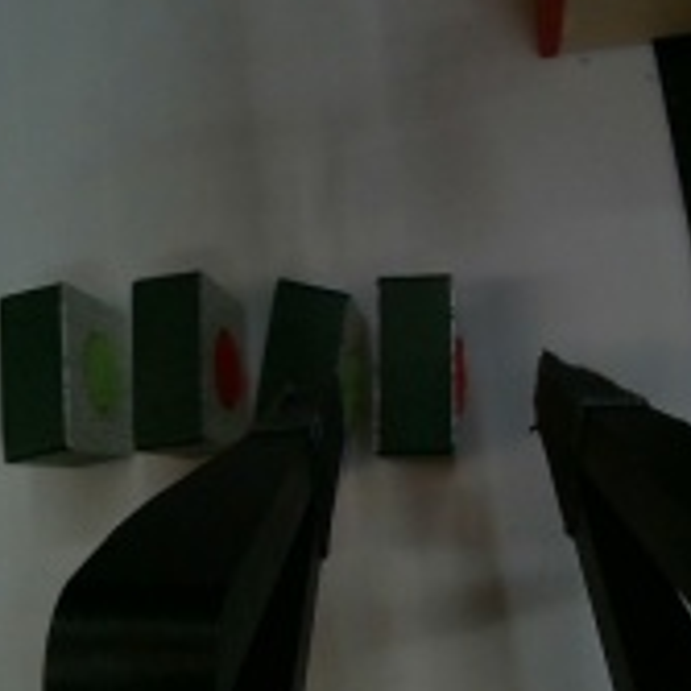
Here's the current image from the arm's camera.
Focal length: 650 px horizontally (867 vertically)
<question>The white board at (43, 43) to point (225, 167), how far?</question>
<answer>0.084 meters.</answer>
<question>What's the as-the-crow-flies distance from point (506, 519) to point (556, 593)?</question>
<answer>0.022 meters.</answer>
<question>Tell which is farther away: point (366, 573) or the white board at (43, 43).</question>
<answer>The white board at (43, 43).</answer>
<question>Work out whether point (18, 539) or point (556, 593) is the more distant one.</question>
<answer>Point (18, 539).</answer>
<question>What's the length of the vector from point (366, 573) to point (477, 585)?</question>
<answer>0.034 meters.</answer>
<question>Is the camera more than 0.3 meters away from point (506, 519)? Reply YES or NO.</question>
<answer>NO.</answer>
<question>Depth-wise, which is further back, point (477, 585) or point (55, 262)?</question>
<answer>Point (55, 262).</answer>
